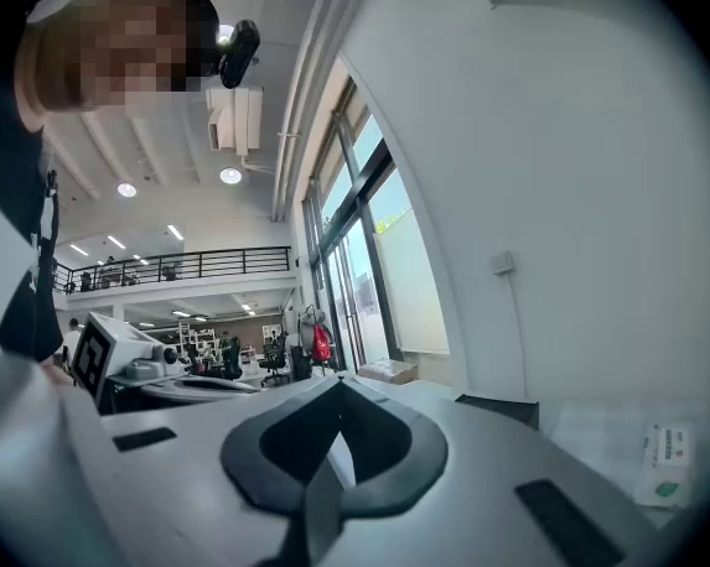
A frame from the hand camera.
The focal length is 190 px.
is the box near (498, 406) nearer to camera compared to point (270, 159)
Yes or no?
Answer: Yes.
